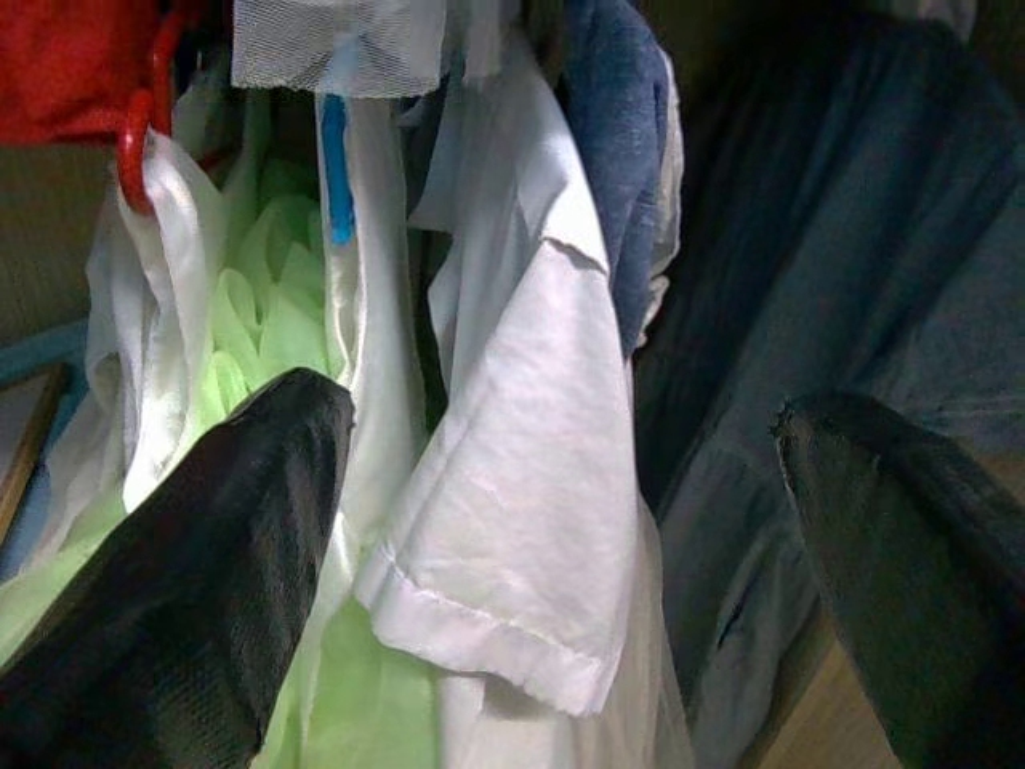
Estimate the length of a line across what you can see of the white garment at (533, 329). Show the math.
True size ≈ 19.6 cm
Edge pixels: (481, 671), (565, 122)
Apparent size = √((565 − 481)² + (671 − 122)²) = 555 px
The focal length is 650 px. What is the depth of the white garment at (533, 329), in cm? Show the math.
Distance = focal length × true size ÷ apparent size = 650 × 19.6 ÷ 555 = 23.0 cm
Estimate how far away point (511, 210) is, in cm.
22.6
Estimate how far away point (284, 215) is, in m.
0.338
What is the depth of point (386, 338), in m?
0.306
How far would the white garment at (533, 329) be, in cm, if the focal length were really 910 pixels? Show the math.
Distance = focal length × true size ÷ apparent size = 910 × 19.6 ÷ 555 = 32.1 cm
